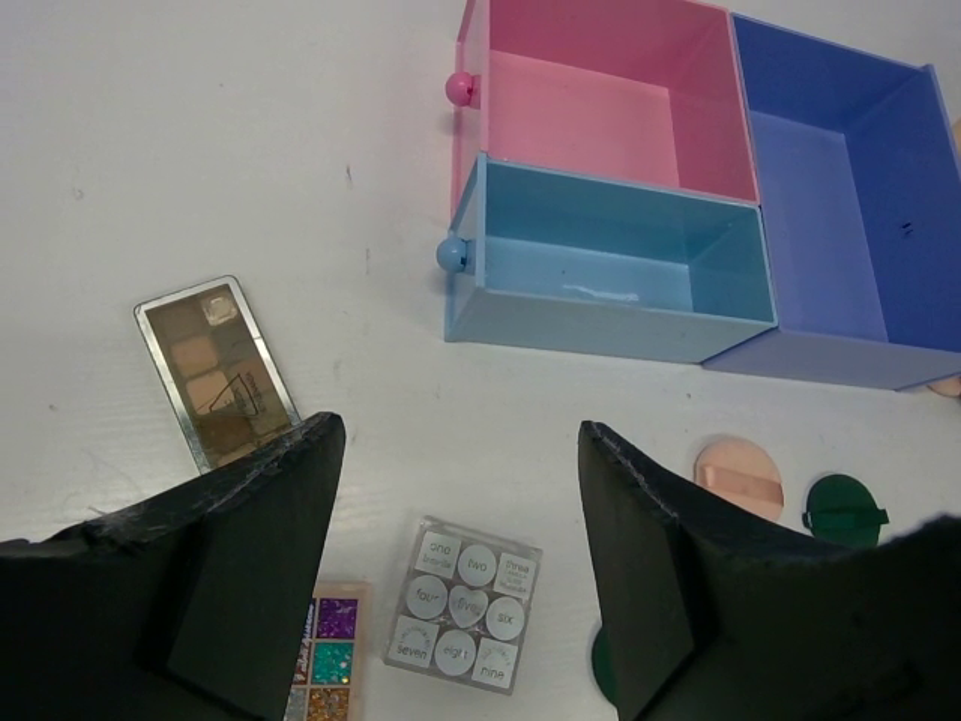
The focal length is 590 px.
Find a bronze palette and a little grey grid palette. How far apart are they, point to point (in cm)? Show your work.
Bronze palette: at (231, 404), depth ≈ 29.1 cm
Little grey grid palette: at (461, 619), depth ≈ 28.4 cm
Gap across the image ≈ 15.4 cm
Depth gap = 29.1 - 28.4 = 0.7 cm
Distance = √(gap across the image² + depth gap²) = √(15.4² + 0.7²) = 15.4 cm
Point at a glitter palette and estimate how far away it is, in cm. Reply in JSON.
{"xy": [325, 691], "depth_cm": 26.5}
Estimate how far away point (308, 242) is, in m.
0.333
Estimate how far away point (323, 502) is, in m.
0.137
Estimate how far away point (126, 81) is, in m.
0.333
